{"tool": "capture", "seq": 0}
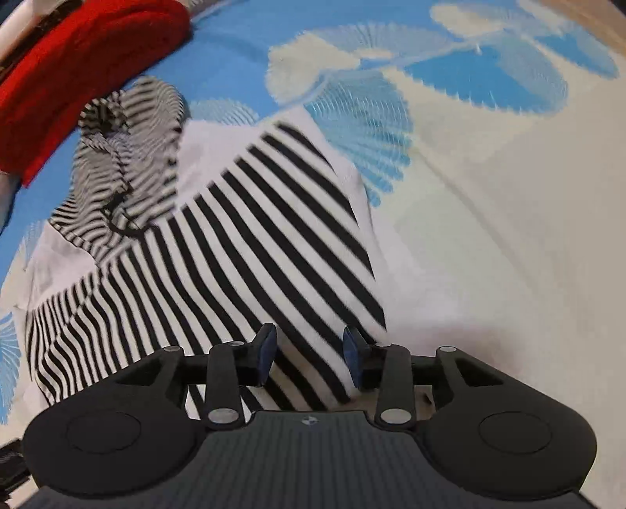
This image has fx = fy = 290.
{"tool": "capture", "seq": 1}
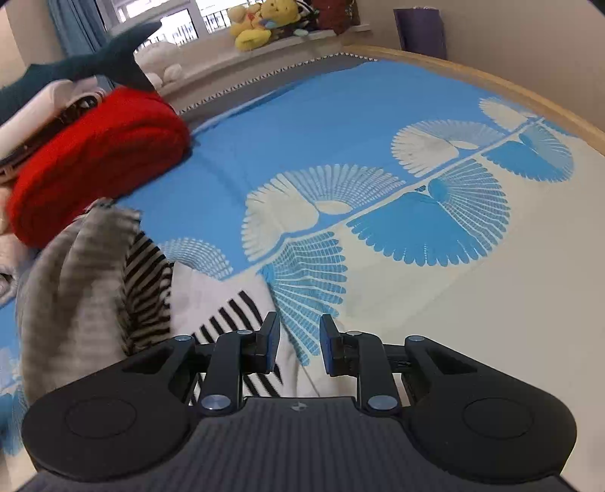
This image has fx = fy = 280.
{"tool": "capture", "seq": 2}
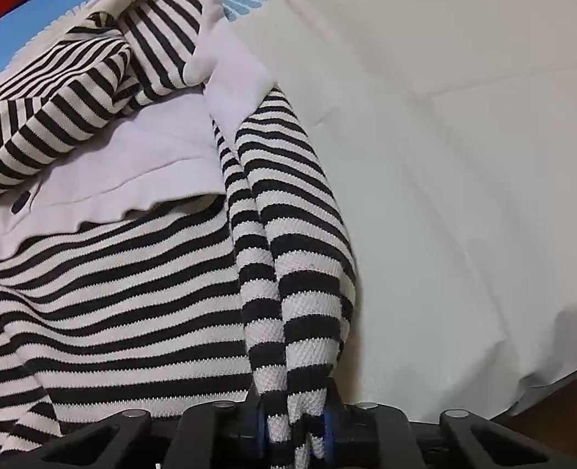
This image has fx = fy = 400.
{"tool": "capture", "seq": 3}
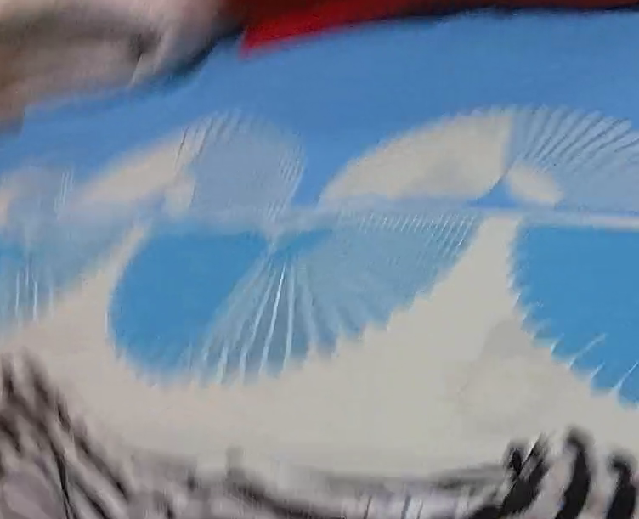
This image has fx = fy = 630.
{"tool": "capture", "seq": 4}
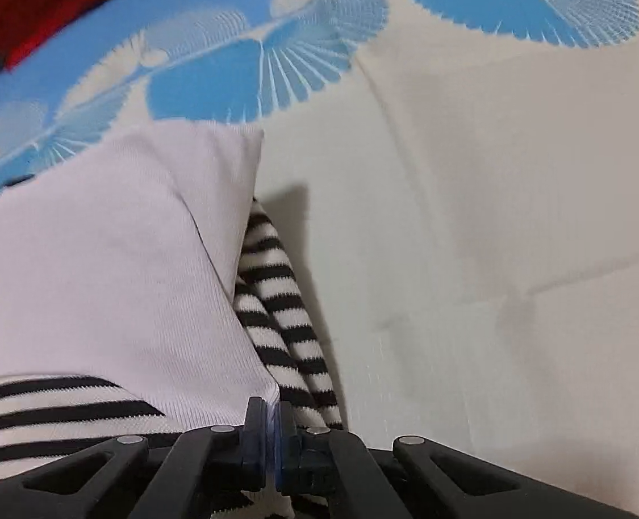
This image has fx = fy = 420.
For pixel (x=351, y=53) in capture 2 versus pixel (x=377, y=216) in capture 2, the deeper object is pixel (x=351, y=53) in capture 2.
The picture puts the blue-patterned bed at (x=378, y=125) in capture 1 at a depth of 54 cm.
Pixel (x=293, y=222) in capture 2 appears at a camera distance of 16 cm.
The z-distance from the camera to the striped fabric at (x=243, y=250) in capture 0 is 20 cm.
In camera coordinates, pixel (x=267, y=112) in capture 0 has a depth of 28 cm.
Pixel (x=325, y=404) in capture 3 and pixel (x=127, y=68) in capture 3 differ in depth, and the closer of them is pixel (x=325, y=404) in capture 3.
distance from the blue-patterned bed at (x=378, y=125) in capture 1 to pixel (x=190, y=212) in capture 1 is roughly 42 cm
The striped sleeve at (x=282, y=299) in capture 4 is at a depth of 18 cm.
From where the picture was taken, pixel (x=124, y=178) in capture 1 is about 61 cm away.
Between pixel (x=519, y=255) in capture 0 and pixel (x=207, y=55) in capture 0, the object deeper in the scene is pixel (x=207, y=55) in capture 0.
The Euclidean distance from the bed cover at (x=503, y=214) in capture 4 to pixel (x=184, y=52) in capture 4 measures 38 cm.
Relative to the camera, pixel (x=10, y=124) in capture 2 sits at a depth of 27 cm.
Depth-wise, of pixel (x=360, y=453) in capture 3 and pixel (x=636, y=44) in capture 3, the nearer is pixel (x=360, y=453) in capture 3.
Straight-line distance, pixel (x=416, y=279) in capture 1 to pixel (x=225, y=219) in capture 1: 31 cm.
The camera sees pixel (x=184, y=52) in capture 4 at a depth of 42 cm.
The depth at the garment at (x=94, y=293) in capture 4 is 15 cm.
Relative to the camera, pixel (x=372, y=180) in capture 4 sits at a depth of 26 cm.
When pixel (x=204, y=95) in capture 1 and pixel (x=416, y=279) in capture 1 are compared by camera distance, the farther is pixel (x=204, y=95) in capture 1.
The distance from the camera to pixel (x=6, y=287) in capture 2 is 20 cm.
